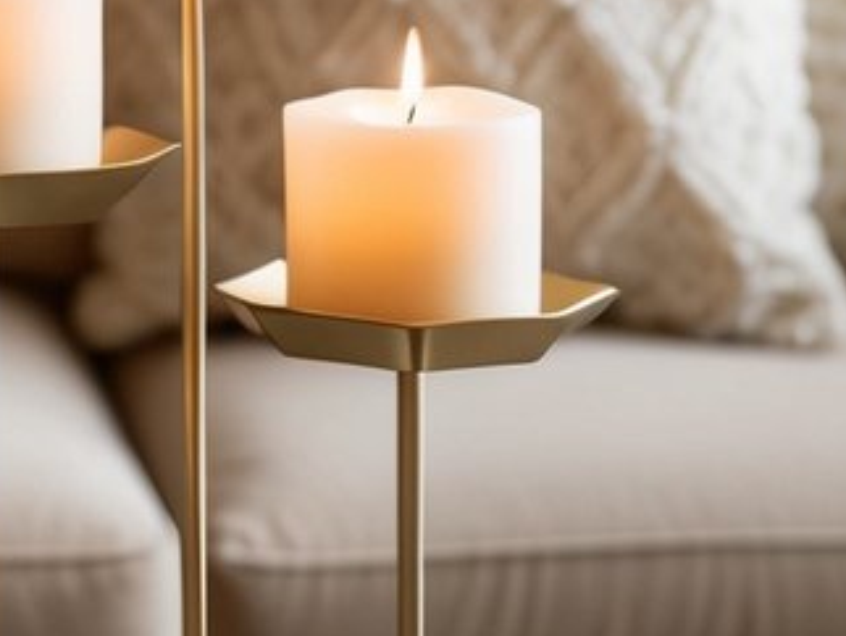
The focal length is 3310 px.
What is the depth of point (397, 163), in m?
1.051
